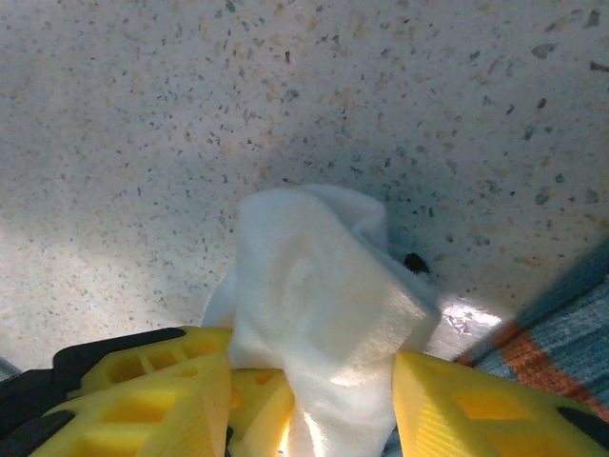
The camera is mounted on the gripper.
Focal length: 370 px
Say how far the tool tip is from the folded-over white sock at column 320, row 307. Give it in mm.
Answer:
Approx. 16 millimeters
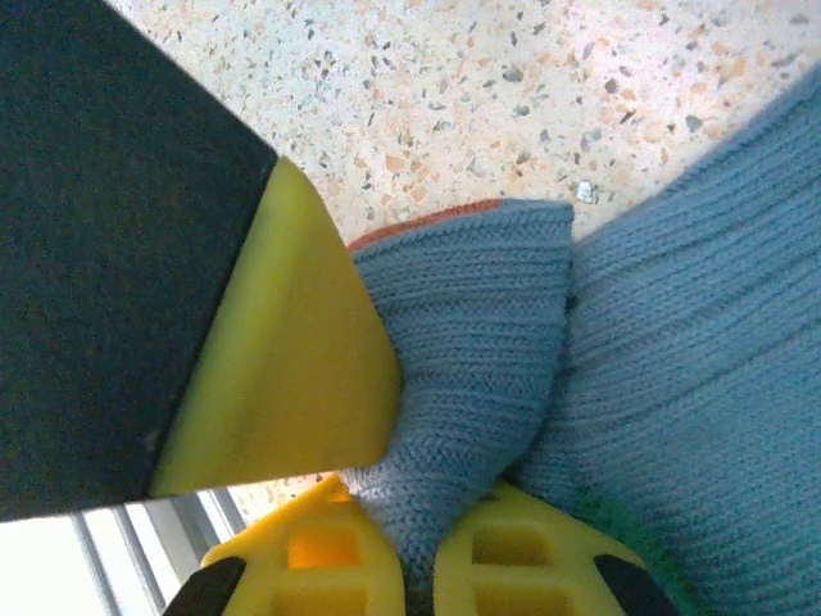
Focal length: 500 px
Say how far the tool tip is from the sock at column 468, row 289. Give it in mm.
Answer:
Approx. 41 millimeters
